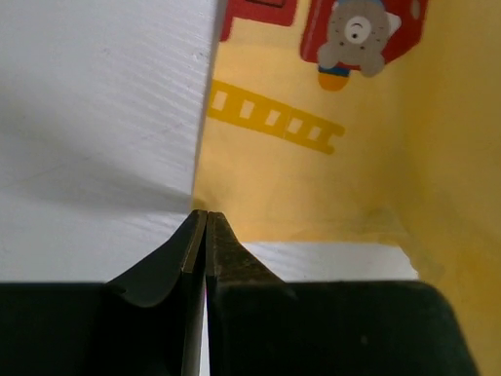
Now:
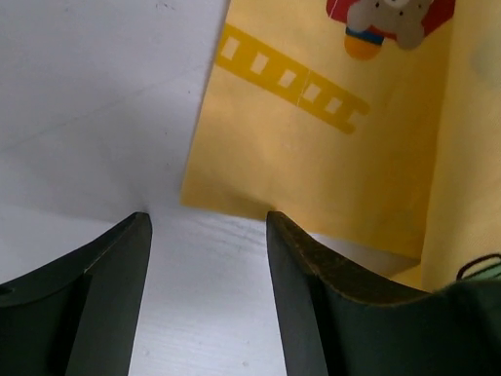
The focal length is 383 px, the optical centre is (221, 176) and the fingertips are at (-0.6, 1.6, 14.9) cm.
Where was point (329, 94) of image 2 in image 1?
[310, 124]
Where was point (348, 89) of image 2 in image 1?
[325, 117]
